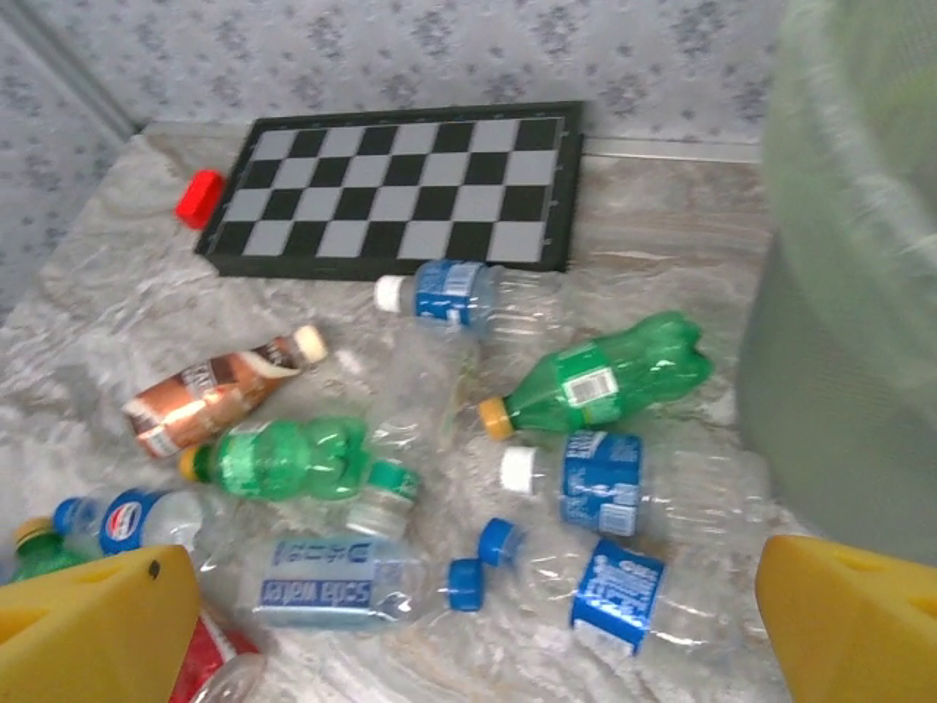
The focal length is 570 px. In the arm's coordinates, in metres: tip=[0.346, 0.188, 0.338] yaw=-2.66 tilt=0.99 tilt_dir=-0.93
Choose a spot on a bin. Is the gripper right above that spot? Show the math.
Bin: pixel (864, 293)
Going straight down, the gripper lands at: (592, 652)
Gap right in the picture ≈ 0.102 m
Gap up in the picture ≈ 0.079 m
Picture right, in the arm's axes = (cos(yaw), sin(yaw)) = (cos(-2.66), sin(-2.66)) = (-0.886, -0.463)
Picture up, in the arm's axes = (-sin(yaw), cos(yaw)) = (0.463, -0.886)
Move = gap right * picture right + gap up * picture up = 0.102 * (-0.886, -0.463) + 0.079 * (0.463, -0.886) = (-0.054, -0.117) m
New position = tip + move = (0.346, 0.188) + (-0.054, -0.117) = (0.292, 0.071) m
Length of the move = sqrt((-0.054)^2 + (-0.117)^2) = 0.129 m
Lined up (within 0.02 m)? 0.129 >= 0.02, so no
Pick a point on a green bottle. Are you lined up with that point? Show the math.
Green bottle: pixel (600, 374)
Going straight down, the gripper lands at: (592, 652)
Gap right in the picture ≈ 0.028 m
Gap up in the picture ≈ 0.161 m
Picture right, in the arm's axes = (cos(yaw), sin(yaw)) = (cos(-2.66), sin(-2.66)) = (-0.886, -0.463)
Picture up, in the arm's axes = (-sin(yaw), cos(yaw)) = (0.463, -0.886)
Move = gap right * picture right + gap up * picture up = 0.028 * (-0.886, -0.463) + 0.161 * (0.463, -0.886) = (0.050, -0.156) m
New position = tip + move = (0.346, 0.188) + (0.050, -0.156) = (0.396, 0.032) m
Length of the move = sqrt(0.050^2 + (-0.156)^2) = 0.164 m
Lined up (within 0.02 m)? 0.164 >= 0.02, so no
